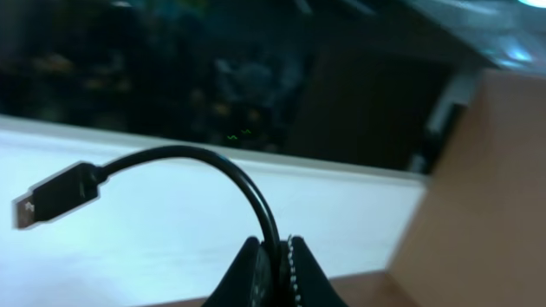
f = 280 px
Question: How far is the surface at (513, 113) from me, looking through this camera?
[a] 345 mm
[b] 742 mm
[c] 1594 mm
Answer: b

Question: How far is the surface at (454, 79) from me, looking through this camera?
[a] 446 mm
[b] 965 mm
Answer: b

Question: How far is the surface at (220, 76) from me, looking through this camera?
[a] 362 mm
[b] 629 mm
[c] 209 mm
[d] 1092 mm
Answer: b

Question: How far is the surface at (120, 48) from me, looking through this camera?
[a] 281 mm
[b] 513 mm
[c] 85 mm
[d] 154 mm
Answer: b

